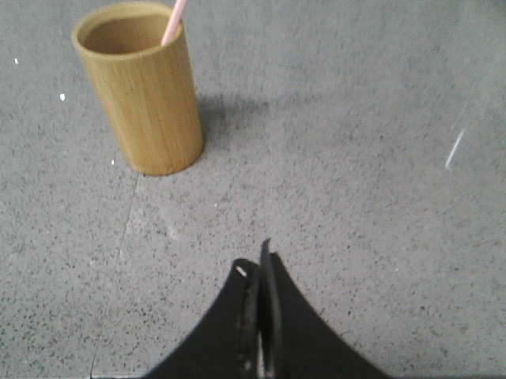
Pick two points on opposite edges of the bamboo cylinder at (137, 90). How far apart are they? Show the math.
True span ≈ 7.7 cm
Edge pixels: (102, 106), (190, 67)
Span in the image = √((190 − 102)² + (106 − 67)²) = 96 px
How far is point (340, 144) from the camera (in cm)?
38.6
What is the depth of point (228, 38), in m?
0.513
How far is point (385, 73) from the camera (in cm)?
45.2
